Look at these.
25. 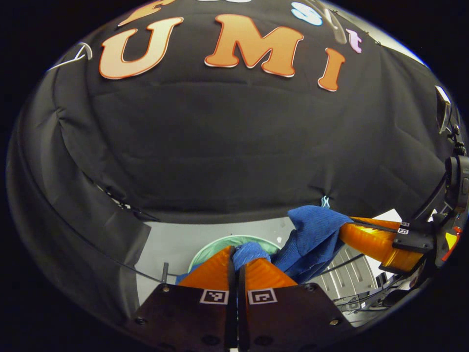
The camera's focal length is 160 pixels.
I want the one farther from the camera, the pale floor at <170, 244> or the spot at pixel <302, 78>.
The pale floor at <170, 244>.
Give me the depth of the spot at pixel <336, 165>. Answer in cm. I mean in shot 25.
75.2 cm.
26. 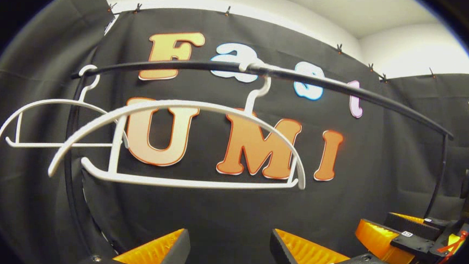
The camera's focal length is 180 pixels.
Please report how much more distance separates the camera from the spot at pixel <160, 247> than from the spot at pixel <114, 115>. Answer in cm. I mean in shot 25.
32.5 cm.
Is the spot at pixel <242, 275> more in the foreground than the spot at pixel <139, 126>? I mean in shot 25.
Yep.
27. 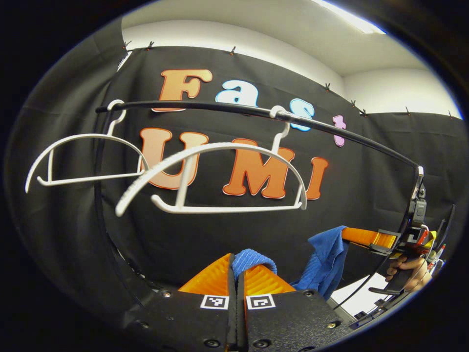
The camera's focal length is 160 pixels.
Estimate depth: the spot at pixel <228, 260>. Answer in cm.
11.4 cm.
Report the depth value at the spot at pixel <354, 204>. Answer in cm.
96.1 cm.
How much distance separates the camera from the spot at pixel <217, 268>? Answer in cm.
10.1 cm.
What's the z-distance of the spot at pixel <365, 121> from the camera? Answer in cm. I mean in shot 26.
85.9 cm.
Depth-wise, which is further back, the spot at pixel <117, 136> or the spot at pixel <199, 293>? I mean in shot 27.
The spot at pixel <117, 136>.
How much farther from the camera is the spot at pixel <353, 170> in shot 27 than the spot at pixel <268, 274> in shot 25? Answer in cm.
85.1 cm.
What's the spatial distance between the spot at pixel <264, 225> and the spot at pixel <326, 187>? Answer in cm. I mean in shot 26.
39.9 cm.
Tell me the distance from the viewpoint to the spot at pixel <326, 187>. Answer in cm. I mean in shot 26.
78.4 cm.
